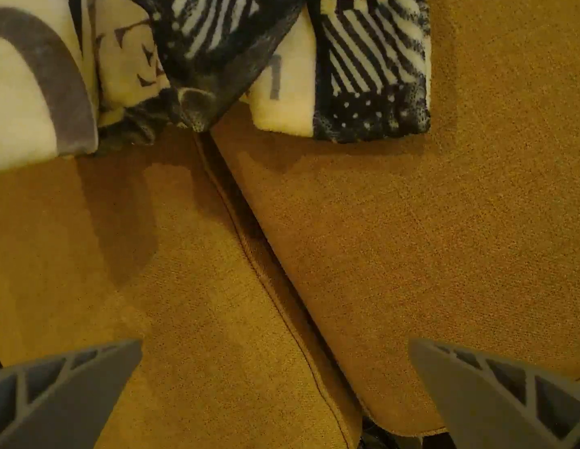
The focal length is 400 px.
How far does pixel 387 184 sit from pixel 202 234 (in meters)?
0.160

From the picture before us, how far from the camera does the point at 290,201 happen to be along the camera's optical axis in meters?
0.294

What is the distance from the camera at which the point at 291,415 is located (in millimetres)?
338

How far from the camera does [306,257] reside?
11.89 inches

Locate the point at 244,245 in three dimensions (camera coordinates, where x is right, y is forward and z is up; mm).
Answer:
(-39, 338, -18)

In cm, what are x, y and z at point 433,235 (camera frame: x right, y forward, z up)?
(9.5, 26.1, -0.7)

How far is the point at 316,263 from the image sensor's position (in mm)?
299

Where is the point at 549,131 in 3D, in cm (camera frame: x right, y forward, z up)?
(15.8, 22.8, 5.7)

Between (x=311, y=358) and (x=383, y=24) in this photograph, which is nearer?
(x=383, y=24)

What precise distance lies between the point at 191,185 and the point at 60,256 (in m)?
0.147

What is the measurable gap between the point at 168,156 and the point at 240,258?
0.107 meters

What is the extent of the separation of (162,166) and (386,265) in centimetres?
20.4

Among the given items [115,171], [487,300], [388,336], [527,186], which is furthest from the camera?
[115,171]

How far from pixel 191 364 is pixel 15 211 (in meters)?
0.233

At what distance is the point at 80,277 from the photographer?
34.9cm

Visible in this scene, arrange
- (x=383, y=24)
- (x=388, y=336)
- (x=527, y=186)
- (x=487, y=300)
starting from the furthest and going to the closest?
(x=388, y=336)
(x=487, y=300)
(x=527, y=186)
(x=383, y=24)

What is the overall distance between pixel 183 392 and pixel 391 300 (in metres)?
0.204

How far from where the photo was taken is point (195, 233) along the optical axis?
1.096ft

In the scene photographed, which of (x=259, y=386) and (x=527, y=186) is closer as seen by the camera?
(x=527, y=186)

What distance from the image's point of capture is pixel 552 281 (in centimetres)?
24.4

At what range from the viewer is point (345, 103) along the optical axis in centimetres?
24.3

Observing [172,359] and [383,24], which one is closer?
[383,24]

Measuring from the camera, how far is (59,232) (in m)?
0.351
